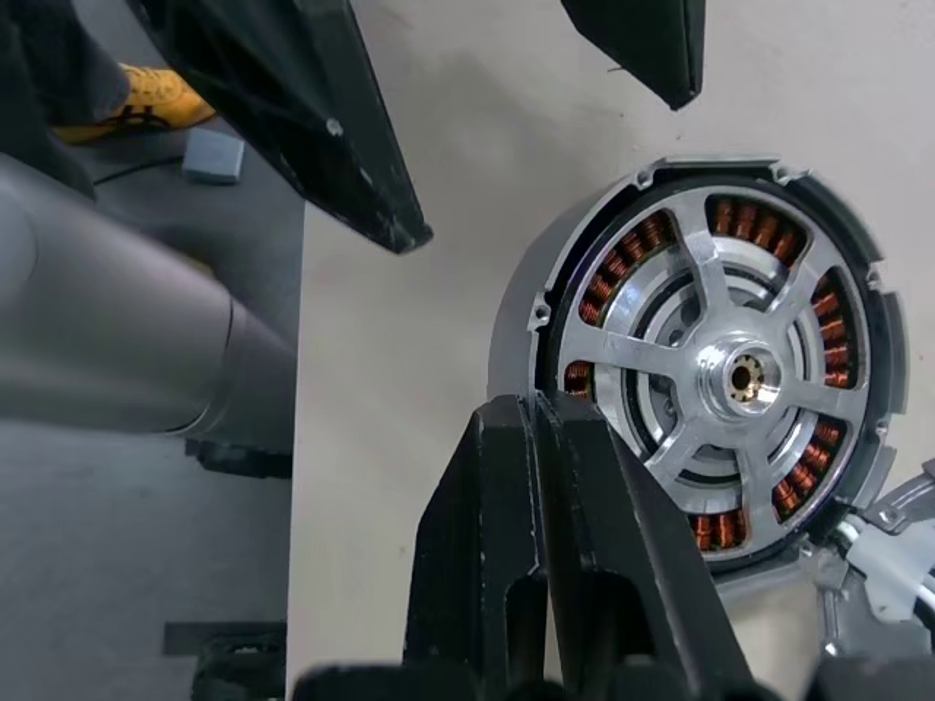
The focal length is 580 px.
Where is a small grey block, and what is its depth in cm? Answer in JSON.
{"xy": [212, 161], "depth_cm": 81.5}
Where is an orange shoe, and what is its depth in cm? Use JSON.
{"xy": [161, 102], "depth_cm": 79.0}
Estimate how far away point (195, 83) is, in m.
0.085
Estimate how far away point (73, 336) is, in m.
0.221
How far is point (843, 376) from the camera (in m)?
0.131
